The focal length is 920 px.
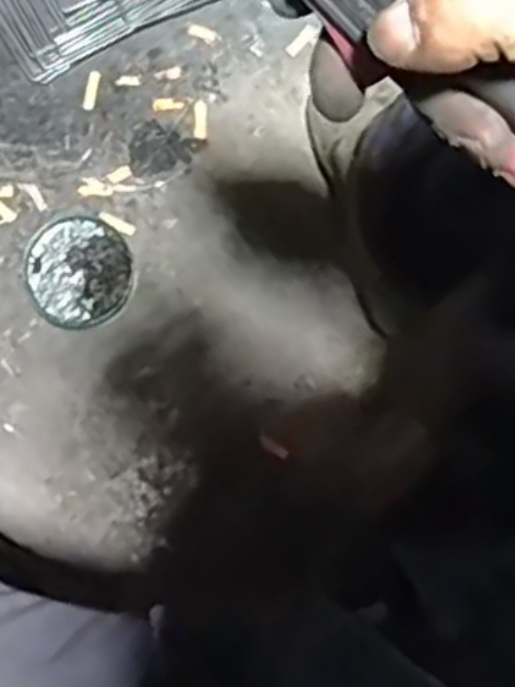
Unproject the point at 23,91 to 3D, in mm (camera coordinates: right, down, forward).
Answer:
(-216, -231, 810)

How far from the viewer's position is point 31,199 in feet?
2.660

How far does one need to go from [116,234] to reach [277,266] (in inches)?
5.93

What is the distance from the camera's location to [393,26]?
0.231 metres

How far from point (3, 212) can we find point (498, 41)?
2.150 ft

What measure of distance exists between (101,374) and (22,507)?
12.9 cm

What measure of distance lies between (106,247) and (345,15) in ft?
1.851

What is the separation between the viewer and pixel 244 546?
0.825 m

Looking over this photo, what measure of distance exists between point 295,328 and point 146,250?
0.489 ft

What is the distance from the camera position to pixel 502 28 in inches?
8.67

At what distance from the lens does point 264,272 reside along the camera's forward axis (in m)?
0.839

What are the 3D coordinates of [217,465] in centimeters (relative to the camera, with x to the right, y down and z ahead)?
(-3.7, 10.1, 83.0)

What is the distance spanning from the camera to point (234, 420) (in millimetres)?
828

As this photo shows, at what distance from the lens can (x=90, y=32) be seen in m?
0.816

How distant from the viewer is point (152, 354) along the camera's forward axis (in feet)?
2.696

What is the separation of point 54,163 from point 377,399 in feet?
1.157

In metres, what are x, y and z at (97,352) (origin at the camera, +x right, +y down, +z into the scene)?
(-0.142, 0.007, 0.819)

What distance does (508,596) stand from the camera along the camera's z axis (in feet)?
1.047
